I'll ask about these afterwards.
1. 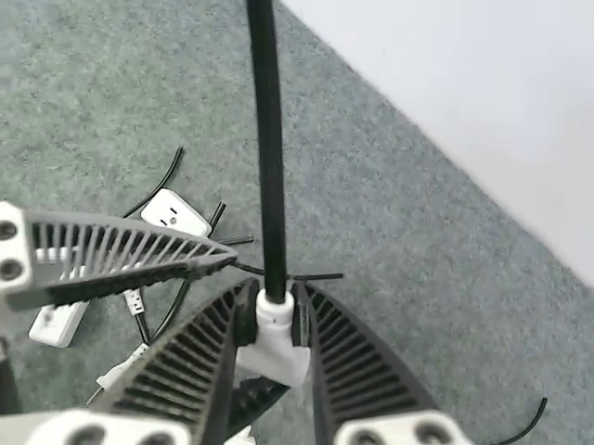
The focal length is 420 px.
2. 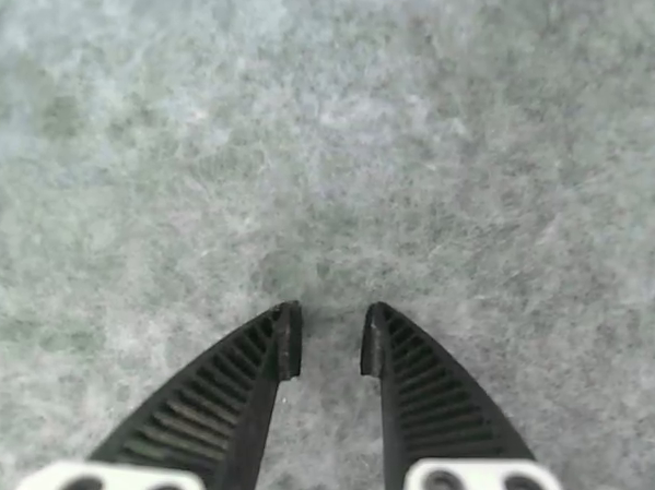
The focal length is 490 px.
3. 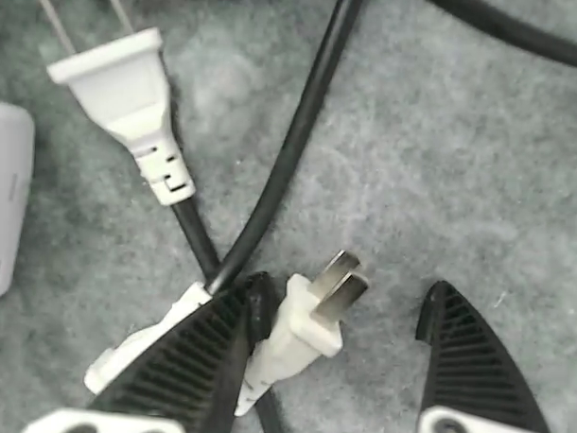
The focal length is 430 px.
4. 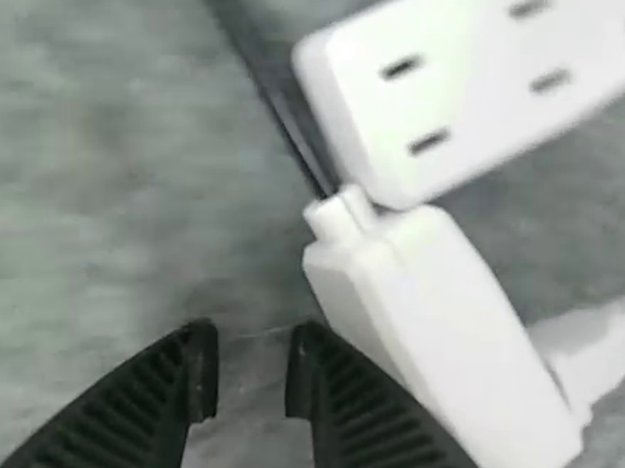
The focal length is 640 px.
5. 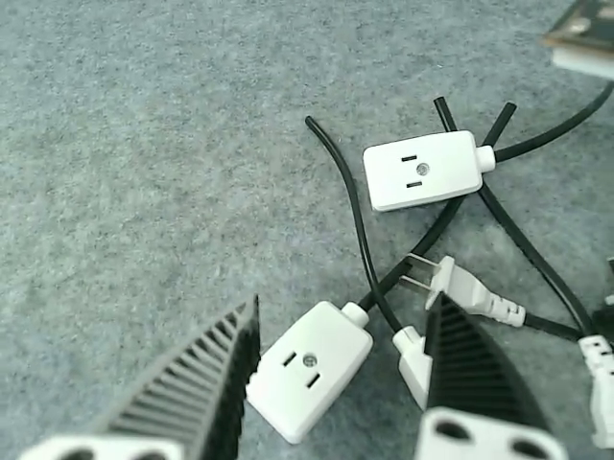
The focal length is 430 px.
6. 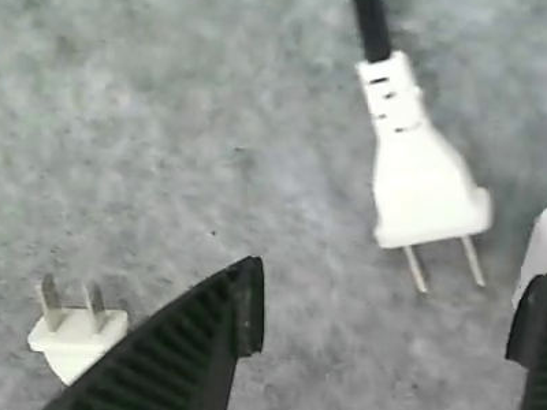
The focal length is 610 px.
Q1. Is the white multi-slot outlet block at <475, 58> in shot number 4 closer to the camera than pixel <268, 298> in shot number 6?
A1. yes

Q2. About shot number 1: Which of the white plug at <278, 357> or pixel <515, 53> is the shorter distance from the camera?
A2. the white plug at <278, 357>

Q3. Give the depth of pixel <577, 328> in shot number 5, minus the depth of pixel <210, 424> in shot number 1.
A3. 4.0 inches

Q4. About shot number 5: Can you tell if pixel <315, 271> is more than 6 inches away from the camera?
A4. yes

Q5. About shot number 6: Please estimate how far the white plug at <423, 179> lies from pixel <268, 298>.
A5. approx. 2.2 inches

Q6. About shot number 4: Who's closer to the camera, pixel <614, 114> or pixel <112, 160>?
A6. pixel <112, 160>

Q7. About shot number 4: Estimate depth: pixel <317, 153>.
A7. approx. 4.8 inches

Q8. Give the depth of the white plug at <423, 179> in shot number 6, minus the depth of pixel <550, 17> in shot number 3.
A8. 1.1 inches

